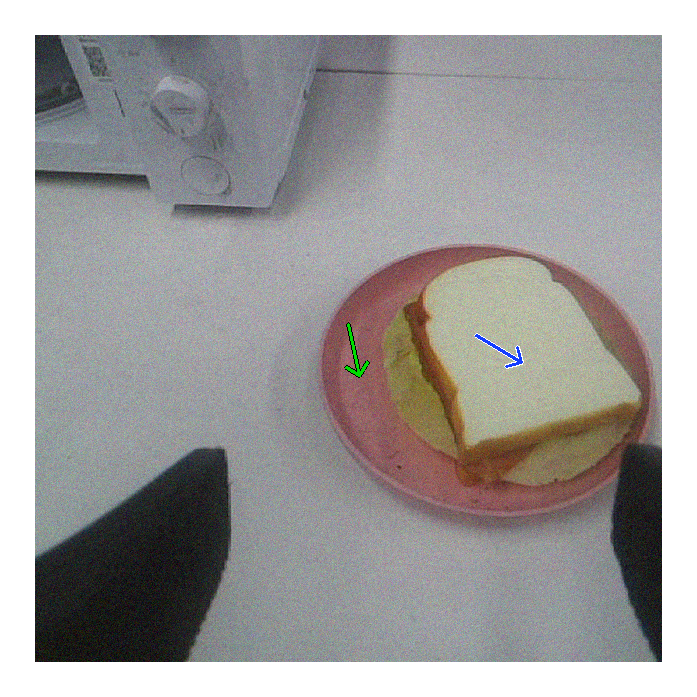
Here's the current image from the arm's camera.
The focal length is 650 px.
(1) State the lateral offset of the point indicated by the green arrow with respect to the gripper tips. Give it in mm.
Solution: left by 36
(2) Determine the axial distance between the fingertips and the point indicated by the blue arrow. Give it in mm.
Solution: 239
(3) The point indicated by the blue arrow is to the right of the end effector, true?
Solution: Yes.
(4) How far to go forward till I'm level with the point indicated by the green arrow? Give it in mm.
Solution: 284
